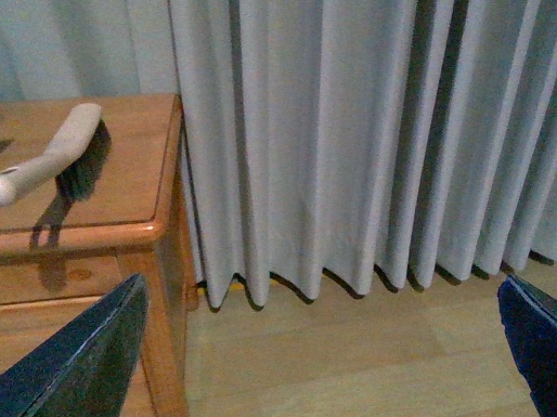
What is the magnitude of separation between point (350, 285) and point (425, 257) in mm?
192

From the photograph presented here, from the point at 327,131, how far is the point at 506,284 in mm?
719

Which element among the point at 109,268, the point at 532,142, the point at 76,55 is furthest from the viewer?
the point at 532,142

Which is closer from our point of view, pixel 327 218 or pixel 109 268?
pixel 109 268

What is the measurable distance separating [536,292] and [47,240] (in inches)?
17.45

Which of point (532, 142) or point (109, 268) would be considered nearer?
point (109, 268)

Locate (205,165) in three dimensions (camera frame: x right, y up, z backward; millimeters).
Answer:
(-138, 82, -815)

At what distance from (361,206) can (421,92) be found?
27.2 cm

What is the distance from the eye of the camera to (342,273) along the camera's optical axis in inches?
42.27

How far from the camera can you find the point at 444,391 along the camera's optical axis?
2.803 ft

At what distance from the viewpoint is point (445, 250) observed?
3.536ft

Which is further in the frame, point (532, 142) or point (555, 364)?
point (532, 142)

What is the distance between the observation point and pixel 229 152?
86.2 centimetres

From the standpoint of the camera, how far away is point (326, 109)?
0.772 meters

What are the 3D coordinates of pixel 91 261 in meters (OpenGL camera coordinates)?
(-0.197, -0.056, -0.459)

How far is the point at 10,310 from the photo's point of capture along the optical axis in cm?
47.6

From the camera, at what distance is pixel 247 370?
896 mm

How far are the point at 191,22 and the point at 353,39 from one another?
0.281 m

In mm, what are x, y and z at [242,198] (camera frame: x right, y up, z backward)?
(-77, 21, -916)

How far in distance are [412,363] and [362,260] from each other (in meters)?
0.240

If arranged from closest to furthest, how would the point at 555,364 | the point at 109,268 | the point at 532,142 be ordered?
1. the point at 555,364
2. the point at 109,268
3. the point at 532,142

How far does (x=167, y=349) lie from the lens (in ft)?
1.814

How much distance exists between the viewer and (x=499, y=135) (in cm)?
85.4
